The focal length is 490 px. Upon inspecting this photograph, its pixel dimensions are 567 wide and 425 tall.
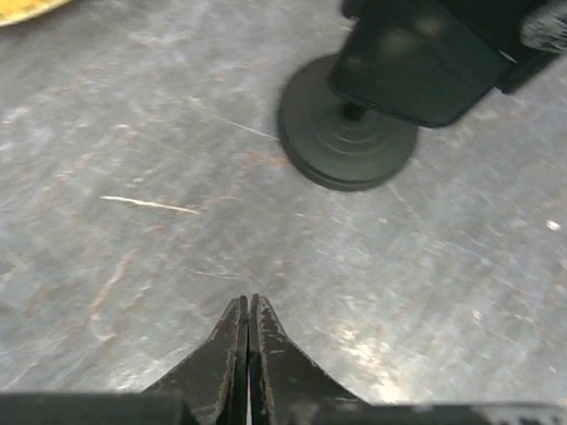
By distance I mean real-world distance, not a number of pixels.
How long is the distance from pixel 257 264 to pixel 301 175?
0.077 meters

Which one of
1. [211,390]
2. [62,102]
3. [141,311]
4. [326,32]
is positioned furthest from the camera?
[326,32]

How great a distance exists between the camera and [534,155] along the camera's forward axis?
0.410m

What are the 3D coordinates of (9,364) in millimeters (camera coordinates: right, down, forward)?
(-183, 101, 312)

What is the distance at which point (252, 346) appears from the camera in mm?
103

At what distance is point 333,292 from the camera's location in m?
0.356

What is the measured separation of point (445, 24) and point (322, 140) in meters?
0.156

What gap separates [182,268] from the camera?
0.346 metres

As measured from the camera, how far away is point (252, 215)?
14.35 inches

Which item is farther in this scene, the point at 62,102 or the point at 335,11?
the point at 335,11

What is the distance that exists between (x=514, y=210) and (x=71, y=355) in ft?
1.134

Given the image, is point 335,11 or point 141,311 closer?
point 141,311

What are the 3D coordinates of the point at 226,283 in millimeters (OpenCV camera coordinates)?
(-40, 51, 347)

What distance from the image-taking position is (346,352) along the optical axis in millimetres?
344

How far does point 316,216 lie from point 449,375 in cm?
14.8

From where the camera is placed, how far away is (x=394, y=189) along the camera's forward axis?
0.386 metres

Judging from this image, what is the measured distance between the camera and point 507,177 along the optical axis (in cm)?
40.1

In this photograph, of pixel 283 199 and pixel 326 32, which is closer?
pixel 283 199

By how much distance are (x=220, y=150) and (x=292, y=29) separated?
123mm

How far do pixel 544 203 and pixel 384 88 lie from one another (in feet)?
0.687

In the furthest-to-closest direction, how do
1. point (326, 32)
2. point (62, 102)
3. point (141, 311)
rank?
point (326, 32) > point (62, 102) > point (141, 311)

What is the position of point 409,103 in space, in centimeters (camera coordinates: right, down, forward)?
(6.6, -5.7, 27.0)

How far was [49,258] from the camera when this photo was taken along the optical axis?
1.101 feet
